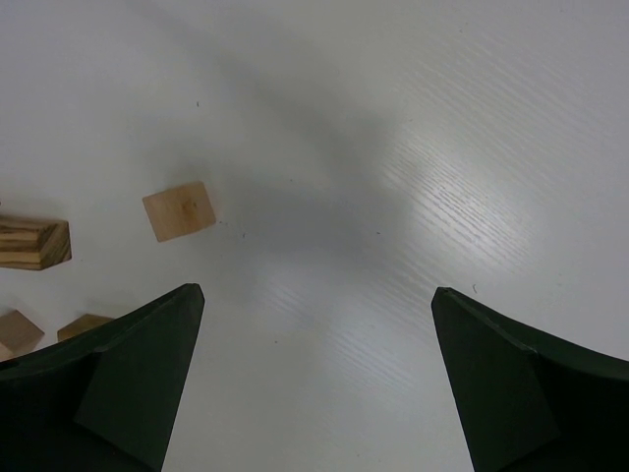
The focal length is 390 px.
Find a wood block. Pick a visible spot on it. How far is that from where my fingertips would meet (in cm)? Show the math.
Where the fingertips would meet: at (314, 297), depth ~ 14.9 cm
Wood block: at (180, 210), depth ~ 23.7 cm
Ahead = object depth - fingertip depth = 23.7 - 14.9 = 8.8 cm
Right of the fingertips ~ -8.4 cm
Down from the fingertips ~ -4.0 cm
Straight-line distance = sqrt(ahead**2 + right**2 + down**2) = sqrt(8.8**2 + (-8.4)**2 + (-4.0)**2) = 12.8 cm
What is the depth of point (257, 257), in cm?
26.8
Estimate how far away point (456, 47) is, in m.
0.225
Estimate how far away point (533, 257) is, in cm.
24.8
